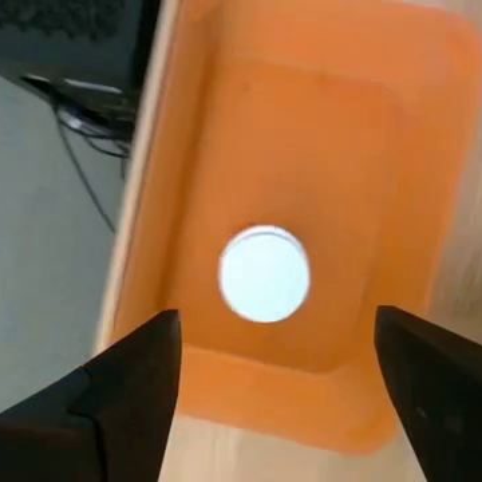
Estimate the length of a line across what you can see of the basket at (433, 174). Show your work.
Actual size ≈ 12.9 cm
Edges: (143, 176), (441, 242)
Size in the image = √((441 - 143)² + (242 - 176)²) = 305 px
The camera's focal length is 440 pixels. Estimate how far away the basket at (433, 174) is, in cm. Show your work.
Depth = focal length × actual size / size in the image = 440 × 12.9 / 305 = 18.6 cm
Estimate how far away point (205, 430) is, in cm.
25.0
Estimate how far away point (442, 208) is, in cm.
18.0
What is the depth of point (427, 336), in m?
0.085
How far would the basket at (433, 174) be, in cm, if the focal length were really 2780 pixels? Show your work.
Depth = focal length × actual size / size in the image = 2780 × 12.9 / 305 = 117.6 cm
